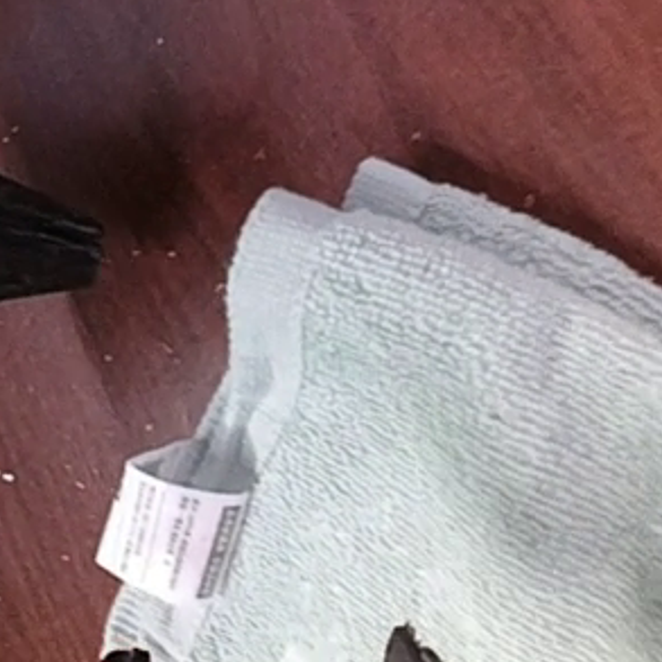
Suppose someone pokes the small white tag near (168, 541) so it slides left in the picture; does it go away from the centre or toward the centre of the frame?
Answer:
away from the centre
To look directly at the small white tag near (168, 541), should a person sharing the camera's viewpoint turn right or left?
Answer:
left
